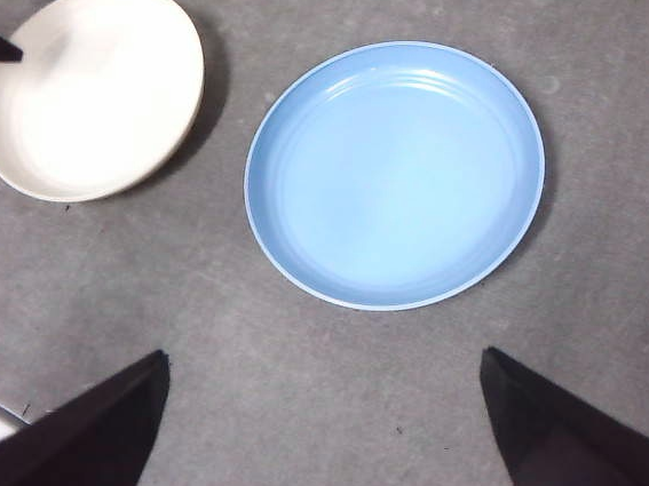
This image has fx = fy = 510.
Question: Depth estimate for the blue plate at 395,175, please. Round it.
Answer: 37 cm

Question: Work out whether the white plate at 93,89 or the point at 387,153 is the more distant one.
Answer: The white plate at 93,89

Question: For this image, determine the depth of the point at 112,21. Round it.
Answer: 46 cm

